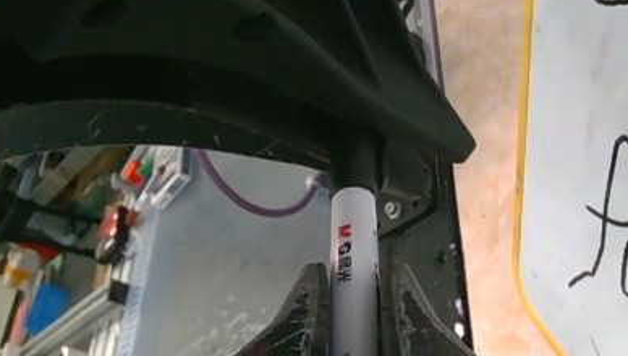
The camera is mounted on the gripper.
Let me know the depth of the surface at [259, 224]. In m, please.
approximately 0.717 m
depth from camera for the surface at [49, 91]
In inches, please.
approximately 5.3 in
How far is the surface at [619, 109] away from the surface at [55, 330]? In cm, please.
approximately 89.7 cm
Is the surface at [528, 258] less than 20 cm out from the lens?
no
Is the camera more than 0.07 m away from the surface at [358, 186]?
yes
